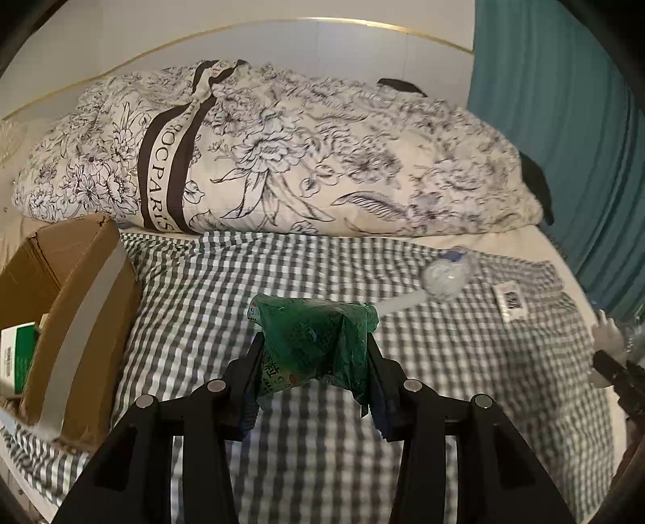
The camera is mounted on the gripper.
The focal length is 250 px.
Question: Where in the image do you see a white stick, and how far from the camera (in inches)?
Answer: <400, 303>, 12.9in

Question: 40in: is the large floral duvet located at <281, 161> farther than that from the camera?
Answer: no

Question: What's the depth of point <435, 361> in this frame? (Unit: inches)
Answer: 10.3in

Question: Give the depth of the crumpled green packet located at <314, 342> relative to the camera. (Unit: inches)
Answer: 4.0in

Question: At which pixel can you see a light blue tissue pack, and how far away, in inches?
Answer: not in frame

